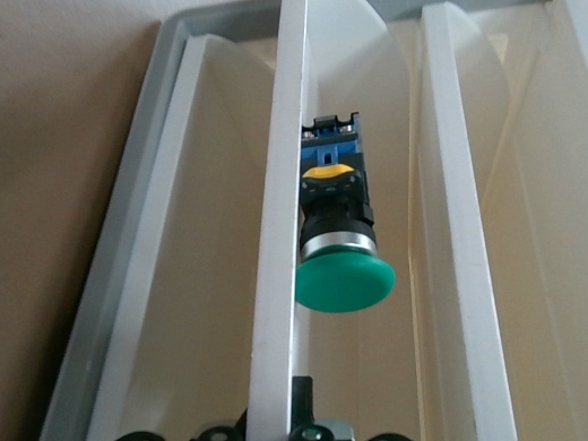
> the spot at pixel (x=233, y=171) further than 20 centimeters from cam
Yep
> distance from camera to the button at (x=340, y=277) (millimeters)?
151 millimeters
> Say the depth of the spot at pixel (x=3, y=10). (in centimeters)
15.4 centimeters
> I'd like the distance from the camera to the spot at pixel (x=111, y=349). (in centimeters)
16.6 centimeters
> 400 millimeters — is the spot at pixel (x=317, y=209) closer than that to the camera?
Yep
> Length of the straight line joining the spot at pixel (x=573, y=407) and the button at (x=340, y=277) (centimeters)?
14.9 centimeters
